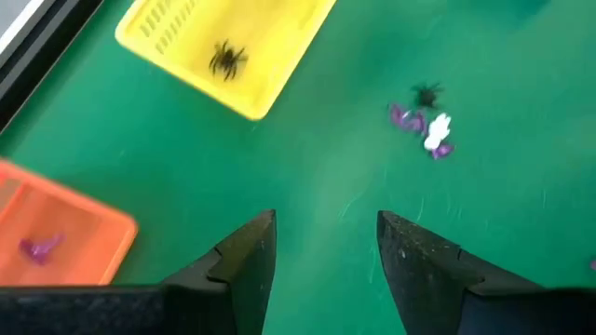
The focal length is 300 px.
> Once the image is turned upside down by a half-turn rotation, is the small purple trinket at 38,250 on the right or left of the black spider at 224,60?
right
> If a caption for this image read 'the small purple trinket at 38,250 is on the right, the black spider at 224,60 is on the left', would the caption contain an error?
yes
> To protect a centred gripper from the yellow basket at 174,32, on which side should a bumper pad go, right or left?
left
